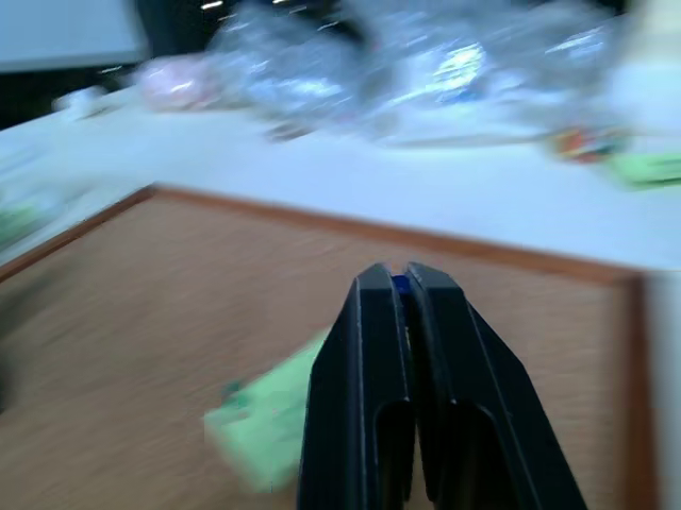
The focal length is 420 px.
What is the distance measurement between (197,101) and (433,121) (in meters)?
0.385

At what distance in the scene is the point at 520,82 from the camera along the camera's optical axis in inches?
15.89

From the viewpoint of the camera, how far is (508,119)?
1.337 feet

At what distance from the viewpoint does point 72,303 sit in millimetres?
257

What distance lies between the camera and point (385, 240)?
0.931ft

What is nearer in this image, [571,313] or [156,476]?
[156,476]

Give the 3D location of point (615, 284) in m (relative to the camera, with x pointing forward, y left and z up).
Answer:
(0.230, -0.153, -0.016)

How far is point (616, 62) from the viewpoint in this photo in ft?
1.240

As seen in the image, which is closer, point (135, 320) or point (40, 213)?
point (135, 320)

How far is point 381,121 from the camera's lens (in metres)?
0.434

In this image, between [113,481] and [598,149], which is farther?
[598,149]

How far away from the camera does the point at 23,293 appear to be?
271 millimetres

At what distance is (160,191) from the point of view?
382mm

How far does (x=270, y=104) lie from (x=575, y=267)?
41.7 cm

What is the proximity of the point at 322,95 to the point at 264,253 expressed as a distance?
0.296 m

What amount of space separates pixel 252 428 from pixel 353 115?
397mm

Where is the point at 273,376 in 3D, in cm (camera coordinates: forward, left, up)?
(19.6, 2.9, -5.7)
